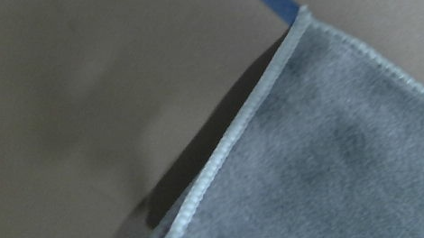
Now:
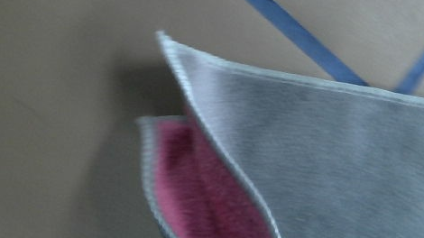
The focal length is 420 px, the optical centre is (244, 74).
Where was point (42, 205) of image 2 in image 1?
out of view
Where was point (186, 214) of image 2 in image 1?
out of view
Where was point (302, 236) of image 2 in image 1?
out of view
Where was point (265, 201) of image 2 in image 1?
out of view
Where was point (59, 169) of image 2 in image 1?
out of view
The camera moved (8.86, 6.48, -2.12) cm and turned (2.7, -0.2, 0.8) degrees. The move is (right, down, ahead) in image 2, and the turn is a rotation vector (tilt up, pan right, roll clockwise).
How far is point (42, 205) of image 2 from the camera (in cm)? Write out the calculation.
In image 1: out of view, so can't triangulate
Estimated depth ≈ 20.9 cm
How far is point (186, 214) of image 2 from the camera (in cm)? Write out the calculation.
In image 1: out of view, so can't triangulate
Estimated depth ≈ 20.2 cm
